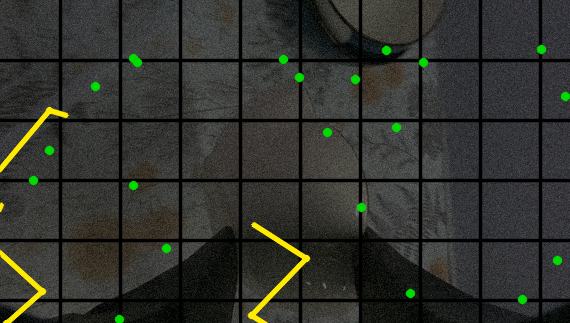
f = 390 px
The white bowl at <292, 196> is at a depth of 131 mm.
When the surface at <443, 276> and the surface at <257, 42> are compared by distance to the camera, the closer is the surface at <257, 42>.
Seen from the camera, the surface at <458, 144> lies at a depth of 470 mm.
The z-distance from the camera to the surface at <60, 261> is 259 mm.
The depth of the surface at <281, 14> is 350 mm.
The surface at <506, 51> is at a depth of 439 mm.
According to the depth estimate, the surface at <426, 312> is 67 mm from the camera.
